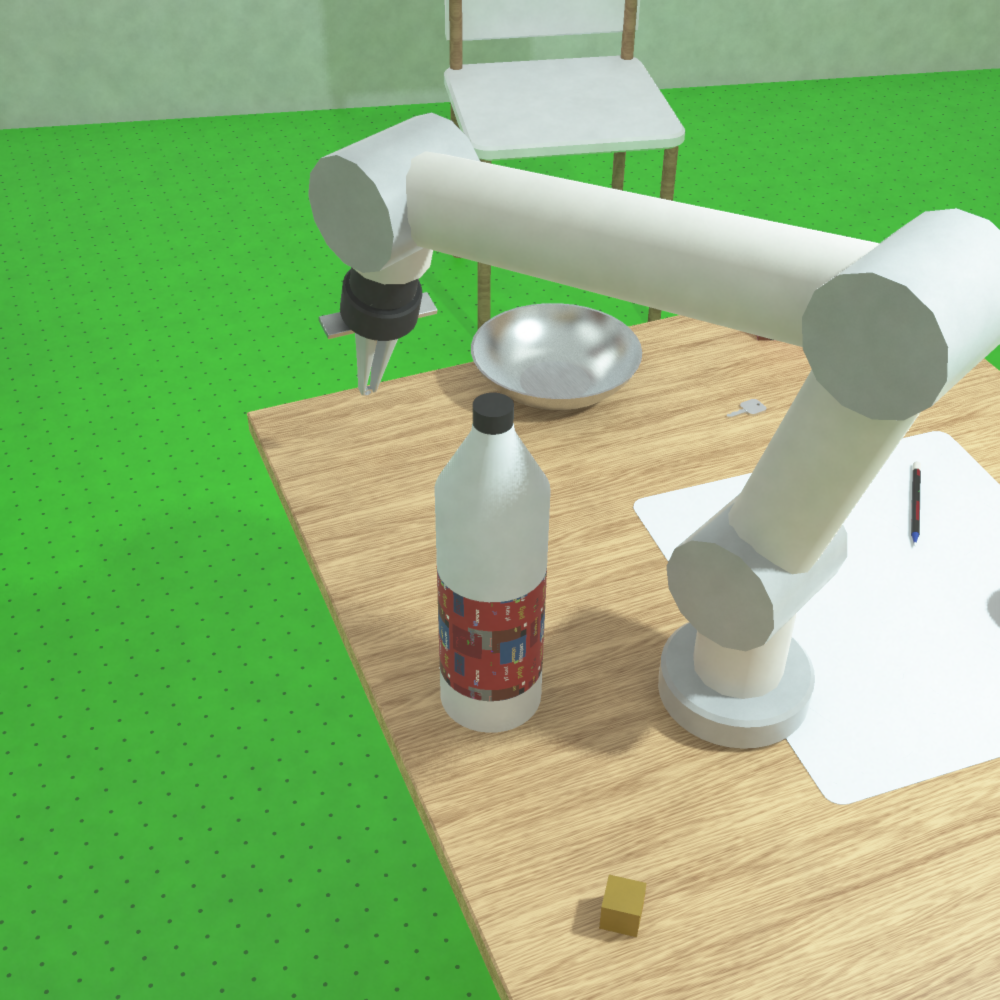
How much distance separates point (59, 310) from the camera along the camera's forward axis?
2.928m

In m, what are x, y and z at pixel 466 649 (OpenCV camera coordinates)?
(-0.027, 0.120, 1.050)

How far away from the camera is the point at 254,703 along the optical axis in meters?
2.059

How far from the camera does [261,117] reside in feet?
12.182

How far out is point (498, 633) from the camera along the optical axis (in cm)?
103.2

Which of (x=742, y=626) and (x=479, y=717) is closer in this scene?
(x=742, y=626)

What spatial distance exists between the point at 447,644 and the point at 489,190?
361mm

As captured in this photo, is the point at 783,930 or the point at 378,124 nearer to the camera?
the point at 783,930

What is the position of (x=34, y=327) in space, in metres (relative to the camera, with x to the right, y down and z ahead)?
(-1.022, -0.379, 2.874)

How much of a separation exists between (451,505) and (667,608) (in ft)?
1.101

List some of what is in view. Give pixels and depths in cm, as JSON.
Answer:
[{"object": "pen", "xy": [916, 501], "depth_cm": 133.2}, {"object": "block", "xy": [622, 905], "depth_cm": 95.2}]

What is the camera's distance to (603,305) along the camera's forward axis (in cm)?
296.7

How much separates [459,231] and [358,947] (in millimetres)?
1093

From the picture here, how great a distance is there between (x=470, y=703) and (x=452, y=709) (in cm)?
2.8

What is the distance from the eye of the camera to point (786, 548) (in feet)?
3.177

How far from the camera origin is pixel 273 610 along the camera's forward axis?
2217mm

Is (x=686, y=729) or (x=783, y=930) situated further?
(x=686, y=729)

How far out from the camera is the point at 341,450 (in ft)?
4.601
